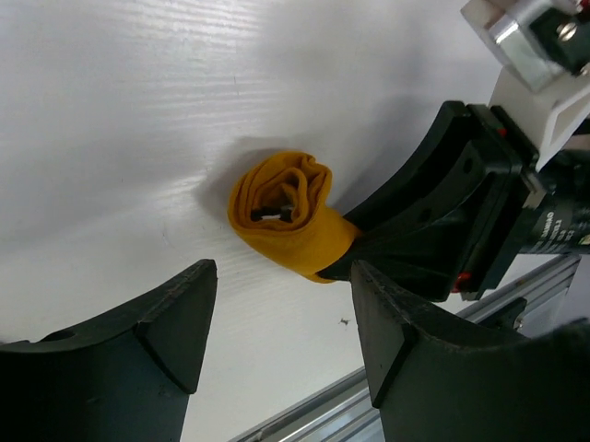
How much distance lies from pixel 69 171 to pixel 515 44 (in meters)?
0.196

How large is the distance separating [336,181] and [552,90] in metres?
0.128

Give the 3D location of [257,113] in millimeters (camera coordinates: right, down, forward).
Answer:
(-22, -61, 195)

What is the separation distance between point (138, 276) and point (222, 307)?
0.194 ft

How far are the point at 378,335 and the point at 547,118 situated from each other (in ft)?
0.422

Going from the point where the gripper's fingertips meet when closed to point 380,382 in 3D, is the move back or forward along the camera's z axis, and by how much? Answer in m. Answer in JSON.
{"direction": "back", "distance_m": 0.053}

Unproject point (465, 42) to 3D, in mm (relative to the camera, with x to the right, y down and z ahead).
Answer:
(126, -138, 268)

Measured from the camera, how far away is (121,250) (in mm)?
180

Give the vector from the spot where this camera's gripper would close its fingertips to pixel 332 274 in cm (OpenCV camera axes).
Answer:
(2.8, 1.5, 8.4)

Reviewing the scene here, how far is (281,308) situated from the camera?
0.860 feet

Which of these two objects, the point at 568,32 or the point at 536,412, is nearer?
the point at 536,412

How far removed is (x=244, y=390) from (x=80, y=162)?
20.0 cm

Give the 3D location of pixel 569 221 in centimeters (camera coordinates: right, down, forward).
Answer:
(14.1, -0.3, 18.6)

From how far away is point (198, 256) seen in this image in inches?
8.13

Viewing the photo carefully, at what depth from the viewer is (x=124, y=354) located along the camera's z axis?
0.069m

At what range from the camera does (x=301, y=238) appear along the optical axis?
195mm

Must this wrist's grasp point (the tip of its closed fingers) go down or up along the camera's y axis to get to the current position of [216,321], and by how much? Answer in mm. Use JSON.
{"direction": "down", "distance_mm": 45}

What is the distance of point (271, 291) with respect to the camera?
0.250 m

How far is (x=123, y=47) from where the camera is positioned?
0.149 m

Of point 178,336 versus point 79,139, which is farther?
point 79,139

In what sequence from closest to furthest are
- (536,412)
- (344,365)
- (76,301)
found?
(536,412) < (76,301) < (344,365)

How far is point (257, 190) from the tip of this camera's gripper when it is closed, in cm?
6.2

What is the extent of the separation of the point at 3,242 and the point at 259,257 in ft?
0.425

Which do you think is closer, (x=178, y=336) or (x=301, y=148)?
(x=178, y=336)

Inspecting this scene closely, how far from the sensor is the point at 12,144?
140 millimetres

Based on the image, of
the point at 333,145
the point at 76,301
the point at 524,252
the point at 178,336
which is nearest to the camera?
the point at 178,336

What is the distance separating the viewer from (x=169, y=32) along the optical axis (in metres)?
0.157
